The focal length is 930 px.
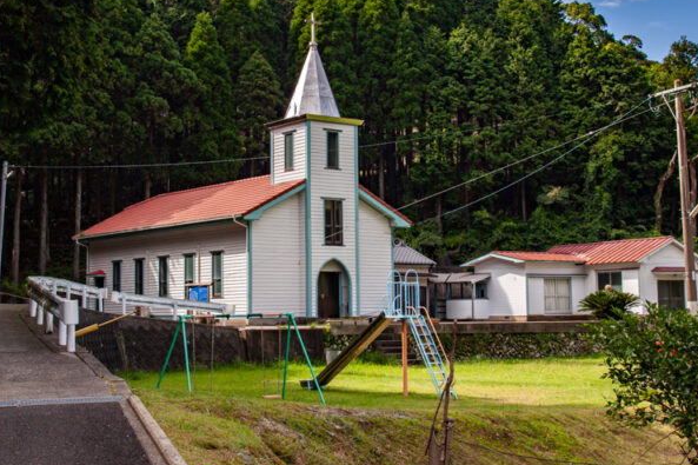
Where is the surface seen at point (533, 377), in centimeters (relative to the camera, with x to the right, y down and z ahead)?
(461, 360, 2363)

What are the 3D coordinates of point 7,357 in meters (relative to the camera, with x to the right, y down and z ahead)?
(-5.82, 2.12, 15.95)

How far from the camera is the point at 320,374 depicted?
1815 centimetres

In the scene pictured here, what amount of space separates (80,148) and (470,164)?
73.2 feet

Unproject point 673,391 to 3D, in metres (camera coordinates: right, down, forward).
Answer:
(3.00, 1.46, 8.77)

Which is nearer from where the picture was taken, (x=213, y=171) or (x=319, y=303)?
(x=319, y=303)

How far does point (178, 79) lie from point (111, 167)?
561cm

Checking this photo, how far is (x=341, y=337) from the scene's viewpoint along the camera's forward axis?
26.1 meters

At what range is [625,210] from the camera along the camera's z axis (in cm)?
5279

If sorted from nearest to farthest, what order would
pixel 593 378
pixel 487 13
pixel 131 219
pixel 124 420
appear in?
pixel 124 420 < pixel 593 378 < pixel 131 219 < pixel 487 13

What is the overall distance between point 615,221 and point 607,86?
8657 mm

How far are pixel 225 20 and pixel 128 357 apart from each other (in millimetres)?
37725

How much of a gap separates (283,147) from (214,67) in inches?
781

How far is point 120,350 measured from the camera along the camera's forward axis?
18606mm

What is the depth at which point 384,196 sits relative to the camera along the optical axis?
5693cm

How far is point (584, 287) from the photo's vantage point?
39.0m

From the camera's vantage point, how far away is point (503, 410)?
16.0 m

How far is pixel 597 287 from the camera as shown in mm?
39075

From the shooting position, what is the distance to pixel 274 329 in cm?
2317

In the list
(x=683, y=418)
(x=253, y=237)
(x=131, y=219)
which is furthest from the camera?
(x=131, y=219)

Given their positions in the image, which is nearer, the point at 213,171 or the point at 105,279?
the point at 105,279

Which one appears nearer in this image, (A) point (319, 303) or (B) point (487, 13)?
(A) point (319, 303)

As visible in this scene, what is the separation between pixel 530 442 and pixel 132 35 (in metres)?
36.3
